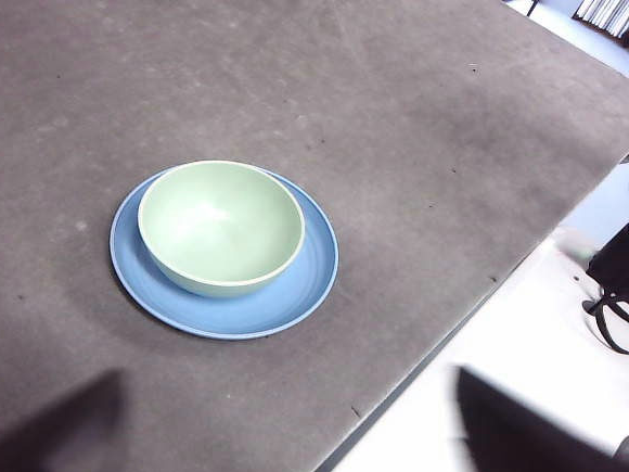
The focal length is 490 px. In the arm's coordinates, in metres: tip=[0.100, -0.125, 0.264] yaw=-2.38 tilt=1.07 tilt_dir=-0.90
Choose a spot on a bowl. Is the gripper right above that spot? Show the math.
Bowl: at (223, 225)
Spot straight below the gripper: below the image
Error right in the image ≈ -0.027 m
Error up in the image ≈ 0.269 m
Image right, in the arm's axes = (cos(yaw), sin(yaw)) = (cos(-2.38), sin(-2.38)) = (-0.724, -0.690)
Image up, in the arm's axes = (-sin(yaw), cos(yaw)) = (0.690, -0.724)
Move = error right × image right + error up × image up = -0.027 × (-0.724, -0.690) + 0.269 × (0.690, -0.724) = (0.205, -0.176) m
New position = tip + move = (0.100, -0.125) + (0.205, -0.176) = (0.305, -0.301) m
Distance to move = √(0.205² + (-0.176)²) = 0.270 m
Lined up (within 0.02 m)? 0.270 ≥ 0.02, so no
